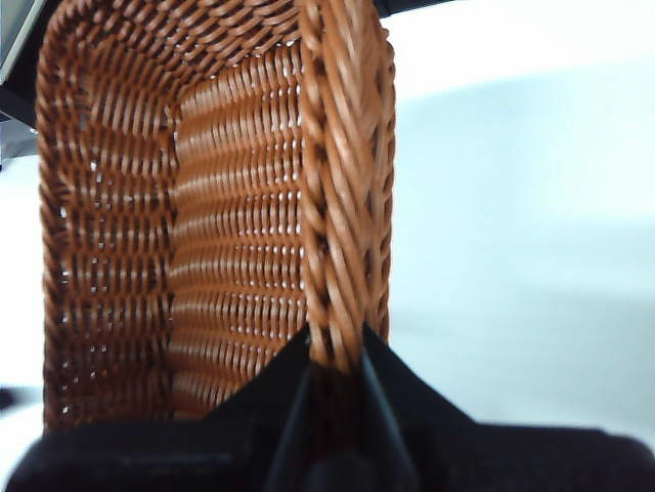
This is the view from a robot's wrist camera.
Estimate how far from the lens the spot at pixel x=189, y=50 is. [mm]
233 mm.
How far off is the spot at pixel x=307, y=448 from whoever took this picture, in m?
0.113 m.
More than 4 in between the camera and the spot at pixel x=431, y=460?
No.
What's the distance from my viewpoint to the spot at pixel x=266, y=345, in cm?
20.6 cm.
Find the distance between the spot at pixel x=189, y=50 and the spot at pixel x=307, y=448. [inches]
7.9 in.
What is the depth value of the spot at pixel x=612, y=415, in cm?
24.9 cm.
